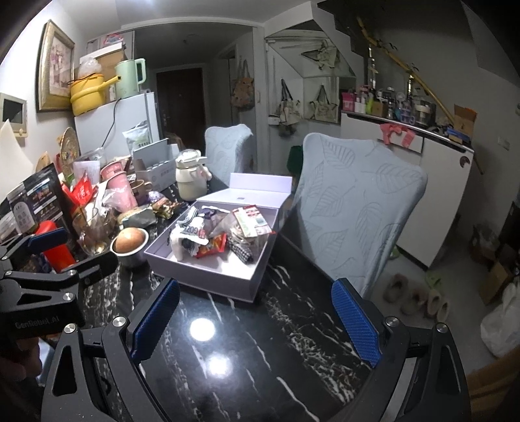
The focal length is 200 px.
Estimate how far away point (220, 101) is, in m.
3.038
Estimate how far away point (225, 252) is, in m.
0.426
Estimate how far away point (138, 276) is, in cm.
36.7
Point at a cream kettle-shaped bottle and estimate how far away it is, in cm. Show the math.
Position in the image: (192, 176)
Edge pixels: (175, 177), (209, 171)
Size in pixels = √((209 - 175)² + (177 - 171)²) = 35 px
True size ≈ 11.0 cm
Depth = focal length · true size / size in pixels = 200 · 11.0 / 35 = 62.9 cm
